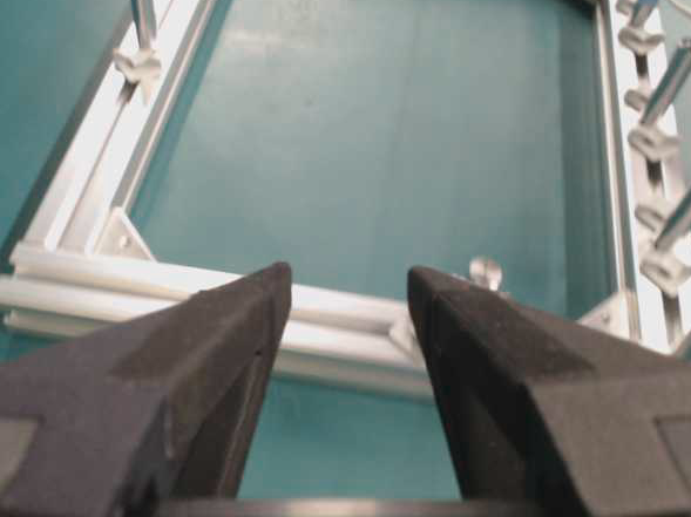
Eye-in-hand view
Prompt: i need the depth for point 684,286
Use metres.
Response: Point 684,286 sits about 0.34 m away.

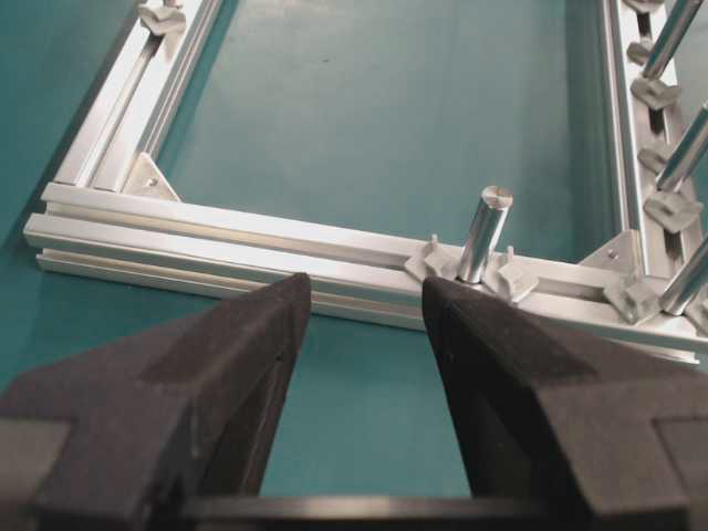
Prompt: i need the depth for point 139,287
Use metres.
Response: Point 139,287 sits about 0.33 m away.

